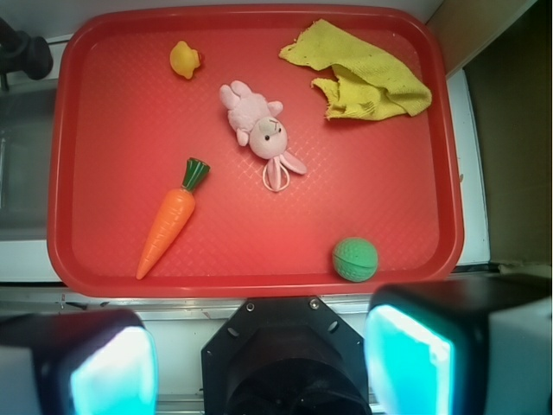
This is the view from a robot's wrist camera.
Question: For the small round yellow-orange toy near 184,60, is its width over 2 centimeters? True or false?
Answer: true

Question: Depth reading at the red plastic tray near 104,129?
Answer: approx. 29.3 centimeters

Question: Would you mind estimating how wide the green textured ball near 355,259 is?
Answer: approx. 4.1 centimeters

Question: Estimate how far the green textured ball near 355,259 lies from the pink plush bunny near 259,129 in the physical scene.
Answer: approx. 15.1 centimeters

